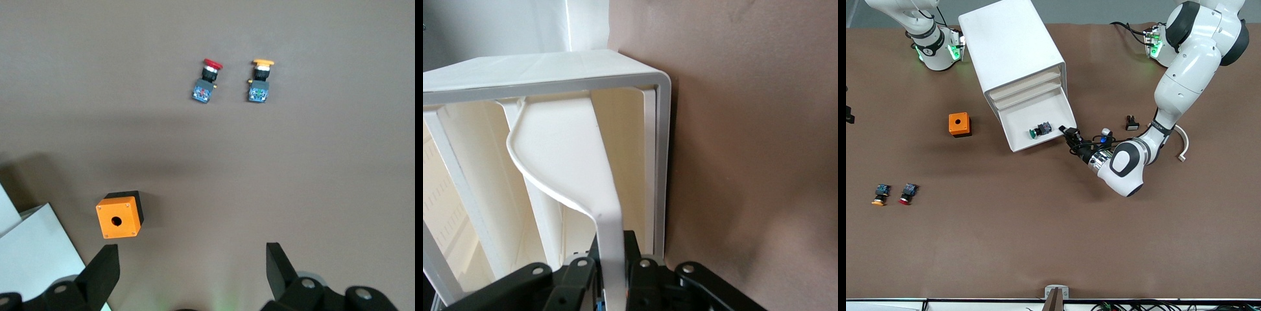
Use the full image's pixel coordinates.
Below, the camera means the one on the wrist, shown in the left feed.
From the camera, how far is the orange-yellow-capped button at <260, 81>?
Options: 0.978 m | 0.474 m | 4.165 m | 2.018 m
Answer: 0.474 m
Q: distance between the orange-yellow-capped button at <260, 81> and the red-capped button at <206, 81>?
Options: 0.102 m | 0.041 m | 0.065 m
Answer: 0.102 m
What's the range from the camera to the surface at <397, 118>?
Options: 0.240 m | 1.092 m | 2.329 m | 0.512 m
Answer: 0.512 m
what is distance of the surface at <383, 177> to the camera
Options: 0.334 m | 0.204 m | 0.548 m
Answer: 0.548 m
